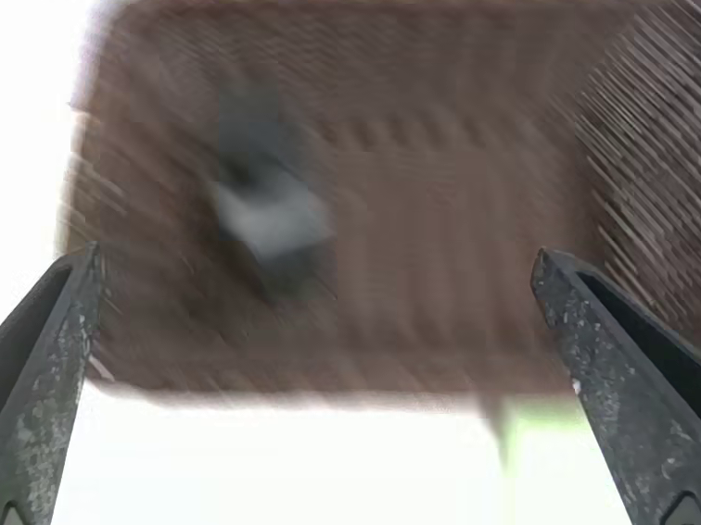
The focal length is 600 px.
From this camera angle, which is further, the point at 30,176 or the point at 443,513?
the point at 30,176

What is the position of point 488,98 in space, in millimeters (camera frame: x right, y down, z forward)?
(78, -95, 362)

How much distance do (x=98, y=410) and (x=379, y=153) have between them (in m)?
0.220

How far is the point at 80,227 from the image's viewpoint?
0.265 meters

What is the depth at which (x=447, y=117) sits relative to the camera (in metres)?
0.368

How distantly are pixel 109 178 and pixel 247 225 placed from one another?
78 mm

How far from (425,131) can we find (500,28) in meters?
0.072

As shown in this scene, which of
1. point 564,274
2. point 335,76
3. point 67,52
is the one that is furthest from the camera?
point 67,52

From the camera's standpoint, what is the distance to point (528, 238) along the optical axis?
34.8 cm

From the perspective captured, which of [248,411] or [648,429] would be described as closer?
[648,429]

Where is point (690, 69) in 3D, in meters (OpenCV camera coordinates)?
(0.157, -0.090, 0.302)

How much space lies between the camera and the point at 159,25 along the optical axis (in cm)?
30.2

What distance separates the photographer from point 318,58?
0.327 m

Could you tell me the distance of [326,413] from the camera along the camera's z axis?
0.320 m

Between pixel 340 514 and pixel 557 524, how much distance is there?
0.106 meters

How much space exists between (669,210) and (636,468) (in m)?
0.245

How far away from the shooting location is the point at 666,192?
1.012ft

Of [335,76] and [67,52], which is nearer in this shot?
[335,76]

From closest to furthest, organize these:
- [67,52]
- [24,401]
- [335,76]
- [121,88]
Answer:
[24,401] < [121,88] < [335,76] < [67,52]

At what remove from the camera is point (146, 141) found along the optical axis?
0.328m

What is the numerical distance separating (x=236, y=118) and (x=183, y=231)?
0.073 meters

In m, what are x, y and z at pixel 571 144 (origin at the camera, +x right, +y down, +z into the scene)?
(0.125, -0.067, 0.362)

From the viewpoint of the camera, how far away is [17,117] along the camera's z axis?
0.387 meters
